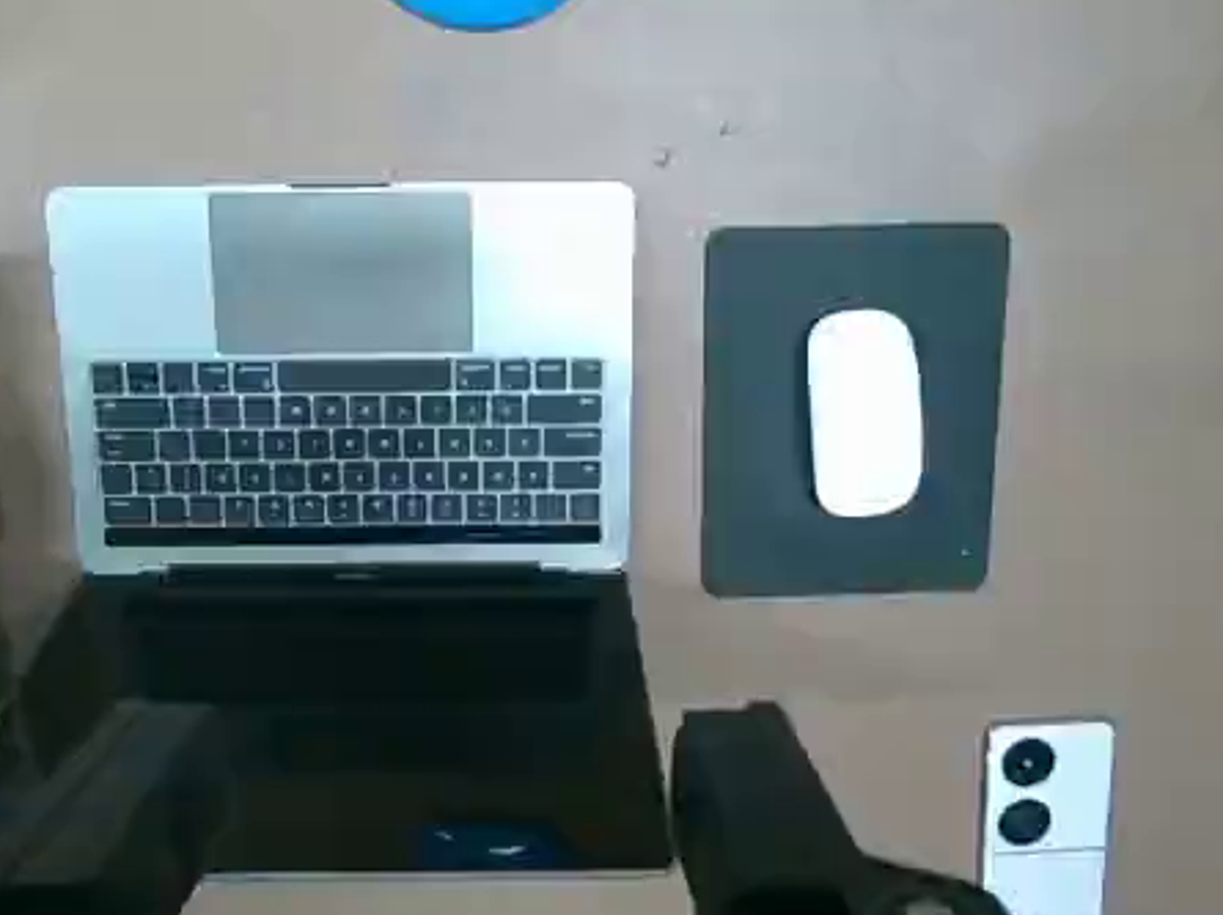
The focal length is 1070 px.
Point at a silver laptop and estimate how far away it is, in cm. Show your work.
Pixel: (325, 372)
Endpoints: (65, 379), (631, 376)
Span in the image = √((631 - 65)² + (379 - 376)²) = 566 px
True span ≈ 30.4 cm
Depth = focal length × true span / span in the image = 1070 × 30.4 / 566 = 57.5 cm
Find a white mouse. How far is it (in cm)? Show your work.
Pixel: (861, 369)
Endpoints: (859, 309), (872, 514)
Span in the image = √((872 - 859)² + (514 - 309)²) = 205 px
True span ≈ 11.2 cm
Depth = focal length × true span / span in the image = 1070 × 11.2 / 205 = 58.5 cm
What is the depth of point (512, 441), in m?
0.579
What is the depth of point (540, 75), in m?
0.543
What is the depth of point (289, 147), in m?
0.549
